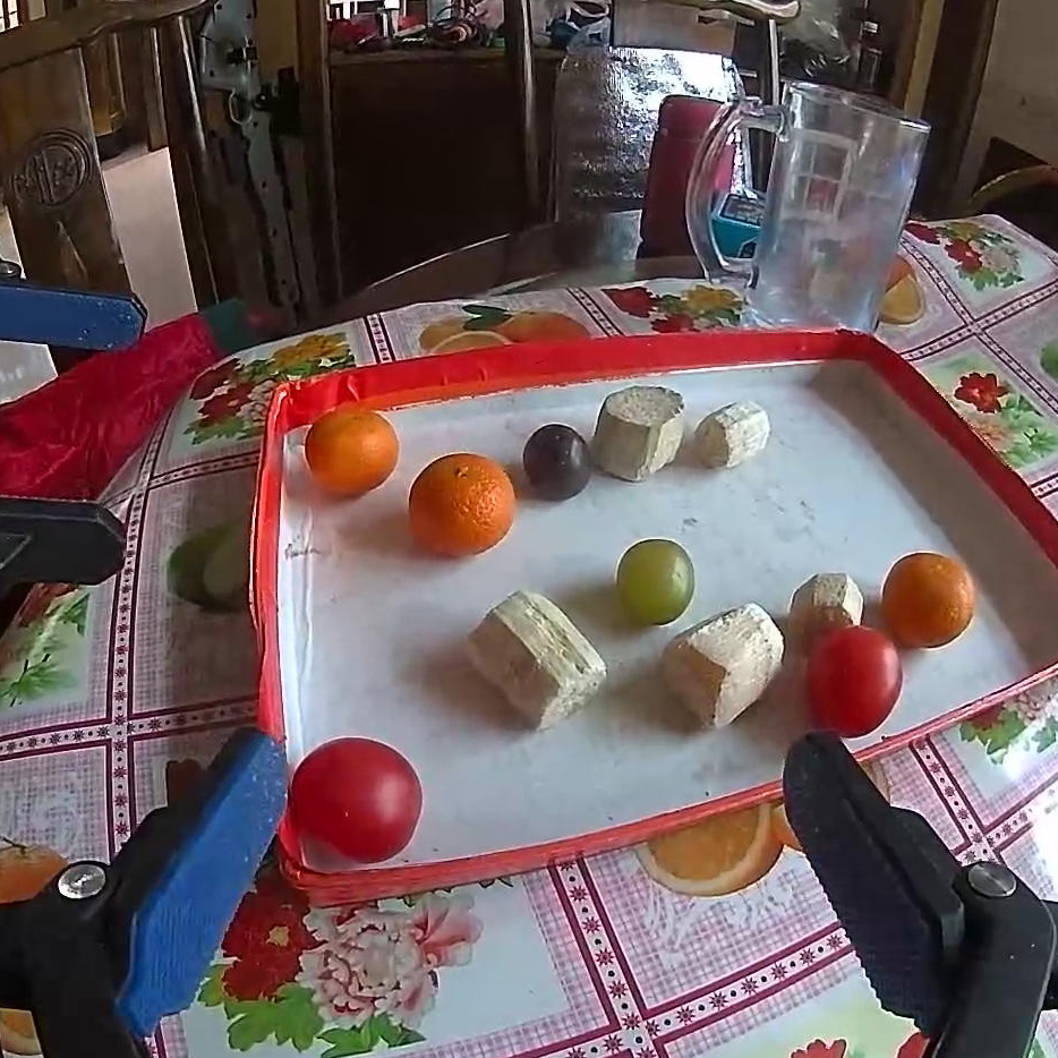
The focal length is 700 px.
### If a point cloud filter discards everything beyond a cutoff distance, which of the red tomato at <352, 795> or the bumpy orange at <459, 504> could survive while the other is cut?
The red tomato.

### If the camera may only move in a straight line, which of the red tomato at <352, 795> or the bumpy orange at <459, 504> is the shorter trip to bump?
The red tomato.

